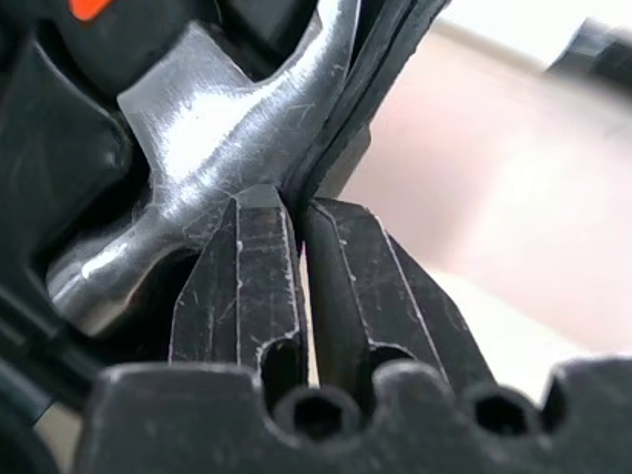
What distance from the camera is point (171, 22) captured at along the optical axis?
0.082m

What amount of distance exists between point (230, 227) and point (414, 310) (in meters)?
0.026

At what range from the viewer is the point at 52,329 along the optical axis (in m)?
0.102

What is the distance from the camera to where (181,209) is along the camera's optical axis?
9.4cm

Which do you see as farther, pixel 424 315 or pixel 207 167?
pixel 207 167

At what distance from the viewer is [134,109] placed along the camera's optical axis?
8.8cm

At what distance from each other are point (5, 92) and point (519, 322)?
5.94 inches

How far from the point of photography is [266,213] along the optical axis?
0.079 metres

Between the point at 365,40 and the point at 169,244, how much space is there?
0.045m

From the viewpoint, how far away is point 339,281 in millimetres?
70

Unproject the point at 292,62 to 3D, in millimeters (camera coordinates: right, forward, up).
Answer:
(-3, 84, 25)

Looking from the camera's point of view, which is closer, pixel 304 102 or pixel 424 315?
pixel 424 315

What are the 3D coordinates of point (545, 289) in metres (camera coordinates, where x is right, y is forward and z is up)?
(0.070, 0.193, -0.016)

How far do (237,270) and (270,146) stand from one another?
0.094 ft

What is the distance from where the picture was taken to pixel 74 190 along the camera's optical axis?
3.70 inches

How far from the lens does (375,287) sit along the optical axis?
6.7 centimetres

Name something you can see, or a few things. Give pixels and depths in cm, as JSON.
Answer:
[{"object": "hammer", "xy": [229, 155], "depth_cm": 9.0}]
